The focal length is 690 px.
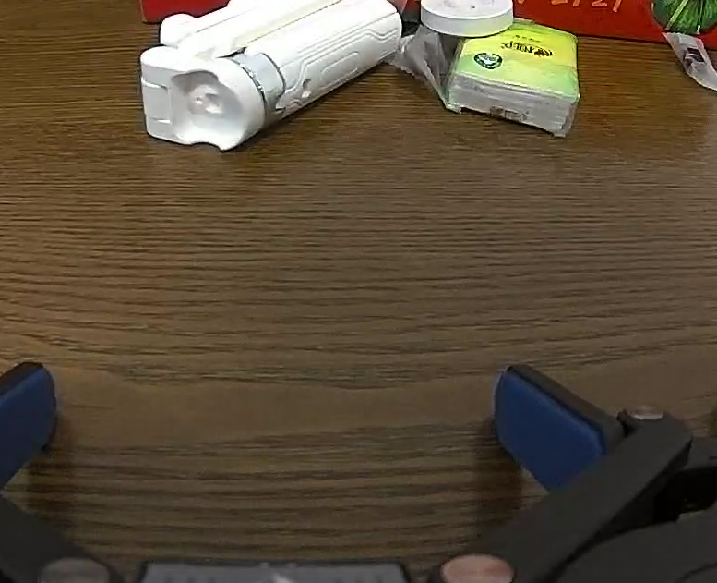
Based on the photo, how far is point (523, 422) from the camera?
0.438 feet

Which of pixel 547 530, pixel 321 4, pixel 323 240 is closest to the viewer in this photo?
pixel 547 530

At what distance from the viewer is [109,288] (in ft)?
0.595

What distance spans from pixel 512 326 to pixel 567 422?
2.79 inches

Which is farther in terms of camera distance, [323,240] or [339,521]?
[323,240]

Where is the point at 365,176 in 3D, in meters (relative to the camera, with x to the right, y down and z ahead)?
(0.003, -0.038, 0.227)

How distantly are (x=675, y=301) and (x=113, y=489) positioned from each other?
164 millimetres

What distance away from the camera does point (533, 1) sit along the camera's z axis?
312mm

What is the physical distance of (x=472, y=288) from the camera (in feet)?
0.636

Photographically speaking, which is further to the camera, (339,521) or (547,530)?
(339,521)

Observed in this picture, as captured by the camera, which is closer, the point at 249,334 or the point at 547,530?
the point at 547,530

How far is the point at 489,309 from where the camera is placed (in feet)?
0.618

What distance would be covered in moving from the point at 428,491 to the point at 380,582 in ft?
0.285

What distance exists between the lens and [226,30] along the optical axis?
8.95 inches

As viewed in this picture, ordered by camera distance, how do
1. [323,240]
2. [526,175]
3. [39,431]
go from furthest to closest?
1. [526,175]
2. [323,240]
3. [39,431]

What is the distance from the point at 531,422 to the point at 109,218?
0.460ft

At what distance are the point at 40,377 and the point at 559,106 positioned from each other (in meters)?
0.203

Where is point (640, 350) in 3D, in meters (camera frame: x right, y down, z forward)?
(0.079, 0.018, 0.182)

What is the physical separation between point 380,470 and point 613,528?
0.079 metres

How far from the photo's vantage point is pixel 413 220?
0.699 ft

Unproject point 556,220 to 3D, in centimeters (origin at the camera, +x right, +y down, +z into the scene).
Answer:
(6.5, -2.2, 21.9)

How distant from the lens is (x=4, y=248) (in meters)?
0.188

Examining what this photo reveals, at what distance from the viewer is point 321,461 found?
0.152 m
